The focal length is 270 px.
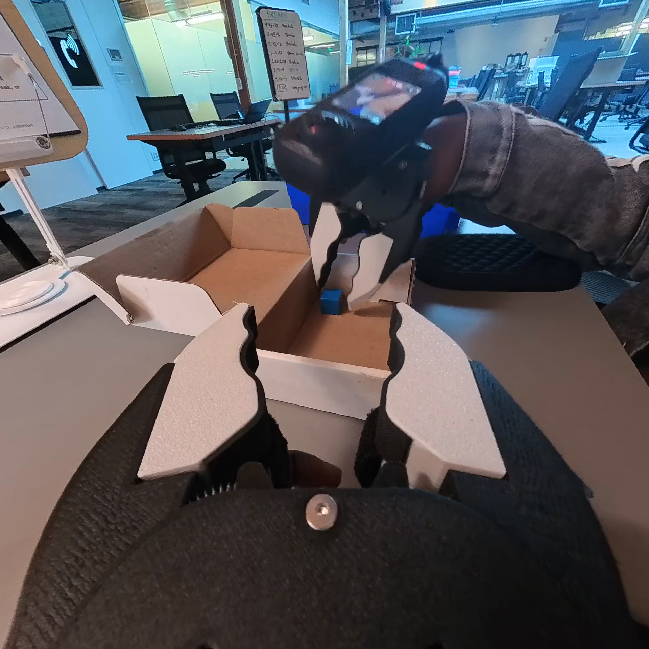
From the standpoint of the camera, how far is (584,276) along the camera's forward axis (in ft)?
1.16

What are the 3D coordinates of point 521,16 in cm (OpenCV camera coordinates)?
(333.8, -521.4, 460.8)

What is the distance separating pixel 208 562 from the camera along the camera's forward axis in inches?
1.71

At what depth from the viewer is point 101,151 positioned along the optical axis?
3.98 meters

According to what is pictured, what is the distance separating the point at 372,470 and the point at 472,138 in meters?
0.26

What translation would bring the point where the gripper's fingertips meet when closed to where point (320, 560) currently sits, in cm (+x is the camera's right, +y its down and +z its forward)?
(0.0, 4.8, -10.0)

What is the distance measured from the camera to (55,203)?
11.842ft

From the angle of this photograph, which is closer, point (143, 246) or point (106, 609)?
point (106, 609)

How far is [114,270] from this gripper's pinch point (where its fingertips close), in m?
0.18

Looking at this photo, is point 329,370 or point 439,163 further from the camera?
point 439,163

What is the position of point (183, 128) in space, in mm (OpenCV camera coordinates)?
(-1133, -1577, 2192)

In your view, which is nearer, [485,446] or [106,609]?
[106,609]

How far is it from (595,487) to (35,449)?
0.36m

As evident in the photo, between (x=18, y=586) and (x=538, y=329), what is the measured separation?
39.9 cm

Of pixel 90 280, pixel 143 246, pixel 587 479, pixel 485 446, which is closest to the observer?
pixel 485 446

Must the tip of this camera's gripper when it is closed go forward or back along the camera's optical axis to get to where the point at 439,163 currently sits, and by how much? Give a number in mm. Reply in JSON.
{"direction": "forward", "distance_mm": 72}

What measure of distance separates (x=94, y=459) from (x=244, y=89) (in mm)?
5096

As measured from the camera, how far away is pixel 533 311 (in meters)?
0.28

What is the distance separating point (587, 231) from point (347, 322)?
24.9 centimetres

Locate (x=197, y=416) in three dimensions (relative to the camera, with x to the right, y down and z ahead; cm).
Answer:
(-3.3, 2.4, 7.2)

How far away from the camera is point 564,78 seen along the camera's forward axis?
1.56 meters

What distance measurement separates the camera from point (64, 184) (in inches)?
143.79

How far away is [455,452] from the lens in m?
0.06

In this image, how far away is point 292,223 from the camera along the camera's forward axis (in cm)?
28.2

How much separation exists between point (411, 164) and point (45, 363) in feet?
1.20

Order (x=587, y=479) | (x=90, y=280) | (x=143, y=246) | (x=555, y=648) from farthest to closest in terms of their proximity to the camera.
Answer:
(x=143, y=246)
(x=90, y=280)
(x=587, y=479)
(x=555, y=648)

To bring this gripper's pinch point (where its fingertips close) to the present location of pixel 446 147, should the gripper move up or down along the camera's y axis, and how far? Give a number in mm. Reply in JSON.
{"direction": "up", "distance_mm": 128}
